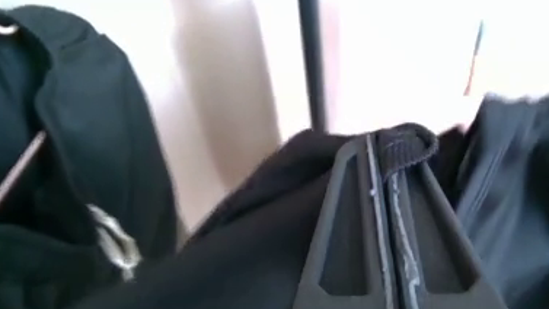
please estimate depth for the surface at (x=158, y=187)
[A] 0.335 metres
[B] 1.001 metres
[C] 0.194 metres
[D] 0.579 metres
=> D
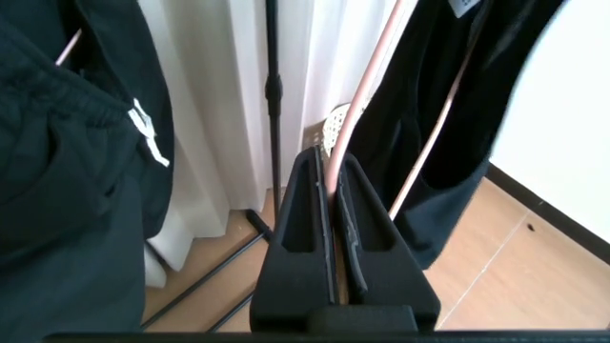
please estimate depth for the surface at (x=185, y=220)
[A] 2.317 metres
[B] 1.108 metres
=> B
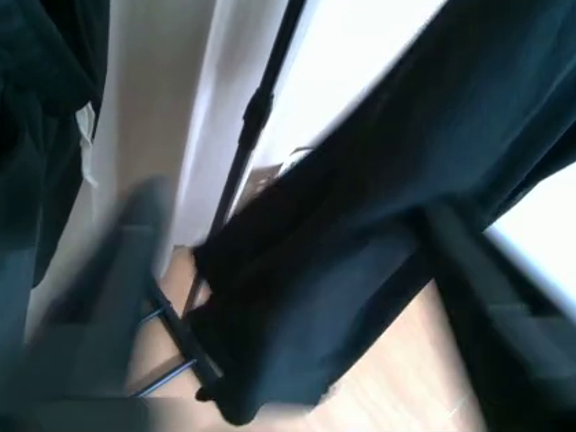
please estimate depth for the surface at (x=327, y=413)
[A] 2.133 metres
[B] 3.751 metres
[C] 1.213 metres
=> C
